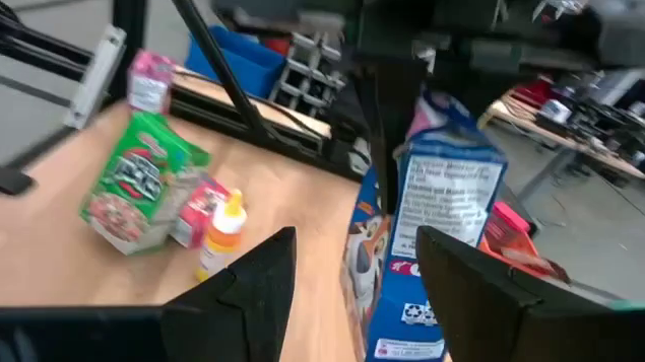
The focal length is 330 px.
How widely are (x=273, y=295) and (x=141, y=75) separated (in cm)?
38.1

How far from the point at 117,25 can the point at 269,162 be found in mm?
289

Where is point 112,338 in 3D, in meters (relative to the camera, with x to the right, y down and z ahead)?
(-0.023, 0.017, 0.035)

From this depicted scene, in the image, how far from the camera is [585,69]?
0.460ft

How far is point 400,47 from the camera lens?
126 millimetres

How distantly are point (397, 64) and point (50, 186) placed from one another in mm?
401

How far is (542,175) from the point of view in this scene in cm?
275.2

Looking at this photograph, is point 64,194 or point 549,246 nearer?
point 64,194

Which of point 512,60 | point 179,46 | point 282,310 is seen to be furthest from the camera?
point 179,46

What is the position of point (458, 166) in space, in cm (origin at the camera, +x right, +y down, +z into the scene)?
(5.0, -0.5, 12.1)

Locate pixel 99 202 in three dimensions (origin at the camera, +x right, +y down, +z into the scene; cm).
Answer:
(-21.4, 2.1, 31.3)

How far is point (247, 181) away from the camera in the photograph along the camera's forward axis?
1.613ft

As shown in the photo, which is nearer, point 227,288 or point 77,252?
point 227,288

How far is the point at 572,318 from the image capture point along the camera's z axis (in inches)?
1.85

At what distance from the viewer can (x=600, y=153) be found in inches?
91.31

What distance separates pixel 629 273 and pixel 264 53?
11.385 ft

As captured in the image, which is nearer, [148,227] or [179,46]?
[148,227]

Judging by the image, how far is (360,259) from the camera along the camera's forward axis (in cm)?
18.2

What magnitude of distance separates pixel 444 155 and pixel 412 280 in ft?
0.195

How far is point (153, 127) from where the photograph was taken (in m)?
0.308

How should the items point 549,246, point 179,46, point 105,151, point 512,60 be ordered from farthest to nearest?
point 549,246, point 179,46, point 105,151, point 512,60

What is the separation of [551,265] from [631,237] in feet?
13.611

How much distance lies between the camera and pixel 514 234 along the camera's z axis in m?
0.554
